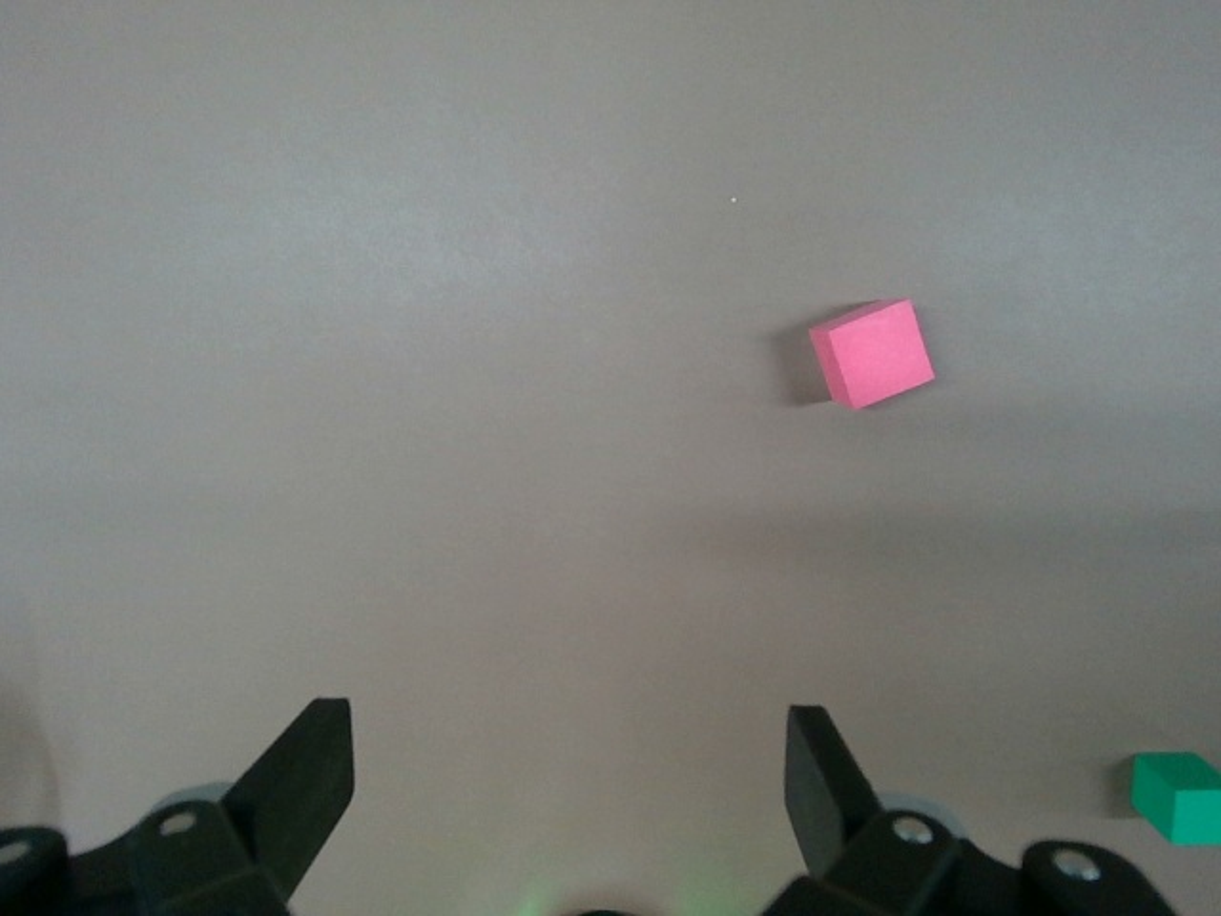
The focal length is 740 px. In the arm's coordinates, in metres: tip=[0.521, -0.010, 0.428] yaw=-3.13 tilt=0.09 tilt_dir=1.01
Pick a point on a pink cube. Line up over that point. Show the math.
Pink cube: at (870, 352)
Spot straight below the gripper: (631, 454)
Error right in the picture: about 0.169 m
Error up in the picture: about 0.079 m
Picture right, in the arm's axes = (cos(yaw), sin(yaw)) = (cos(-3.13), sin(-3.13)) = (-1.000, -0.012)
Picture up, in the arm's axes = (-sin(yaw), cos(yaw)) = (0.012, -1.000)
Move = error right * picture right + error up * picture up = 0.169 * (-1.000, -0.012) + 0.079 * (0.012, -1.000) = (-0.168, -0.081) m
Goal = tip + move = (0.521, -0.010) + (-0.168, -0.081) = (0.353, -0.091) m
Distance to move = sqrt((-0.168)^2 + (-0.081)^2) = 0.187 m
Lined up before the move (within 0.02 m)? 0.187 >= 0.02, so no
